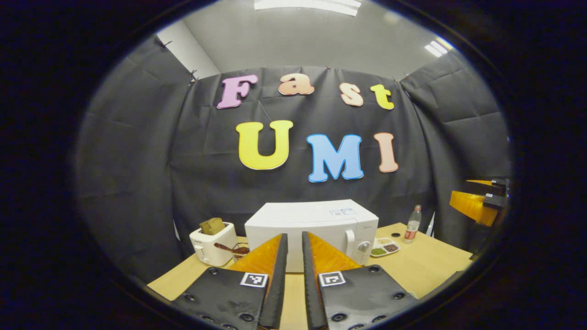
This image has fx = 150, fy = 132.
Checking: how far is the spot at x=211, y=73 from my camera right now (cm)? Roughly 178.0 centimeters.
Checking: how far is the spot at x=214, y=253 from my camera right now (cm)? Roughly 42.0 centimeters.
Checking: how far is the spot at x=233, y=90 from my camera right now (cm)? Roughly 90.8 centimeters.
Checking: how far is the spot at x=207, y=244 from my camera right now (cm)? Roughly 40.6 centimeters.
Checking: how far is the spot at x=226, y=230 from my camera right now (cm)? Roughly 55.0 centimeters.
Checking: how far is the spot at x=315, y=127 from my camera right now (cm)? Roughly 90.1 centimeters.
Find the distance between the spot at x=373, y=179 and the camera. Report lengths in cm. Roughly 85.7 centimeters.
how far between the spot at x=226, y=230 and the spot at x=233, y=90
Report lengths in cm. Roughly 106.7 centimeters.
